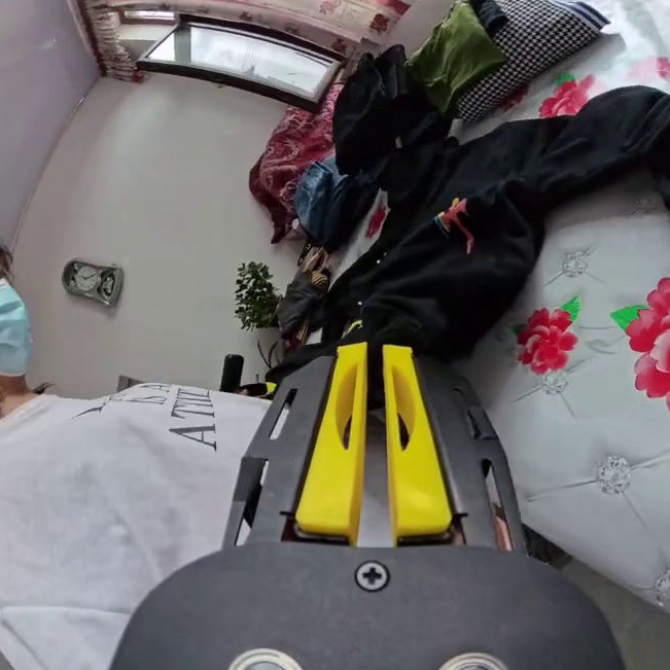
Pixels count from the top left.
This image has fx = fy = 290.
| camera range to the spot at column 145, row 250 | 2.05 m |
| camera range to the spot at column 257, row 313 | 1.88 m |
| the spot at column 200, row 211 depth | 2.15 m |
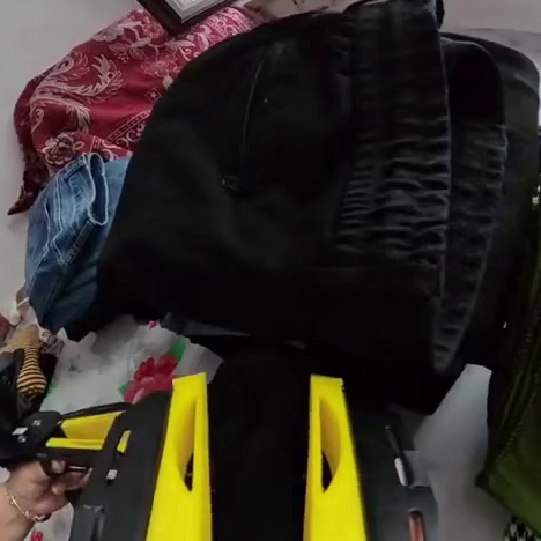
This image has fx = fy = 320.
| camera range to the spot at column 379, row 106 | 0.19 m |
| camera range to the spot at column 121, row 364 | 0.61 m |
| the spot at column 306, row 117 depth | 0.22 m |
